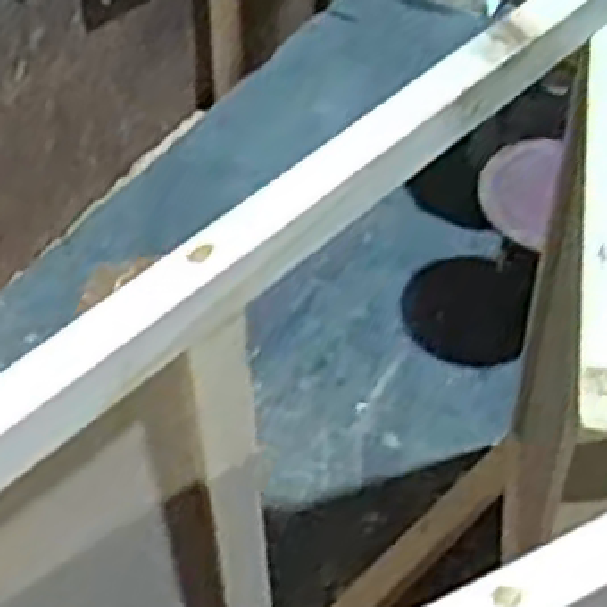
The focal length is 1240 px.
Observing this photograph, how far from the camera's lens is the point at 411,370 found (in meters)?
0.908

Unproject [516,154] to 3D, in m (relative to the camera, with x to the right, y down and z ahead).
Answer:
(0.155, -0.108, 0.889)

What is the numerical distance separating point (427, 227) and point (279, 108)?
0.213 metres

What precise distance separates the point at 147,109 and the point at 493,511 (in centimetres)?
74.7

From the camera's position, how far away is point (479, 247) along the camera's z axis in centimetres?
98.5

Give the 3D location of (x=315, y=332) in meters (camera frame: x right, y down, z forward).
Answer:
(0.009, 0.021, 0.913)

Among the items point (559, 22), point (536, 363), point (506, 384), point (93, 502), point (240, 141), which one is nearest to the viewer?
point (93, 502)

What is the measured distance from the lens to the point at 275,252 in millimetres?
444

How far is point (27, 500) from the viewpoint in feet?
1.408

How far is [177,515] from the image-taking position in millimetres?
508

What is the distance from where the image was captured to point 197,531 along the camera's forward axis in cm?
52.4

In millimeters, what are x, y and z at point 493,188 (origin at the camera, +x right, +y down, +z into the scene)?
(134, -81, 864)

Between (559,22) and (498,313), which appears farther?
(498,313)

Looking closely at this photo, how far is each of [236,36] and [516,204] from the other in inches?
28.05

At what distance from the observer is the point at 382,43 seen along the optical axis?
116.2 cm

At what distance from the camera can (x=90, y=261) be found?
94.8cm

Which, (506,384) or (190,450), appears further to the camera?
(506,384)

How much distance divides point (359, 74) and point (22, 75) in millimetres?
338

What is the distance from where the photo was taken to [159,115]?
1421 mm

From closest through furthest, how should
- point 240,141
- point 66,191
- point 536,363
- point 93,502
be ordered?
point 93,502 < point 536,363 < point 240,141 < point 66,191

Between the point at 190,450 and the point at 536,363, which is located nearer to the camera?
the point at 190,450

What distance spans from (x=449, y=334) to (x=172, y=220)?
24.2 centimetres

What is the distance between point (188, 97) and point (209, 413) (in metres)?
1.020
